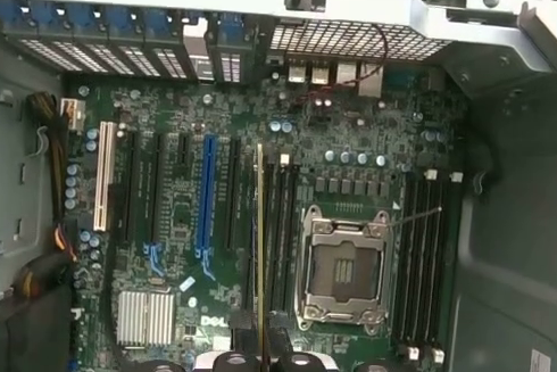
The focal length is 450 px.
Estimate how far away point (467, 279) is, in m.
0.350
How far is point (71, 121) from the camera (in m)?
0.336
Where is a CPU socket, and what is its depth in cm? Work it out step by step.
Pixel: (342, 277)
Edges: (339, 323), (346, 221)
Size in pixels = sqrt((346 - 339)**2 + (323 - 221)**2) = 102 px
True size ~ 8.3 cm
Distance = focal length * true size / size in pixels = 450 * 8.3 / 102 = 36.6 cm
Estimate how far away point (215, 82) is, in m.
0.360
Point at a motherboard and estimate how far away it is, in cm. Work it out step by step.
Pixel: (355, 163)
Edges: (76, 232), (457, 216)
Size in pixels = sqrt((457 - 76)**2 + (232 - 216)**2) = 381 px
True size ~ 31.0 cm
Distance = focal length * true size / size in pixels = 450 * 31.0 / 381 = 36.6 cm
